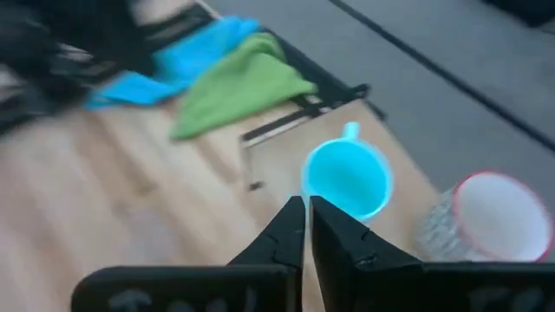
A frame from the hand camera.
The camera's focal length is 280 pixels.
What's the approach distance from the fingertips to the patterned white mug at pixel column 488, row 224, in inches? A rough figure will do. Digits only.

5

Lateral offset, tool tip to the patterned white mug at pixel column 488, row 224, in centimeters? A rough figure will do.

right 18

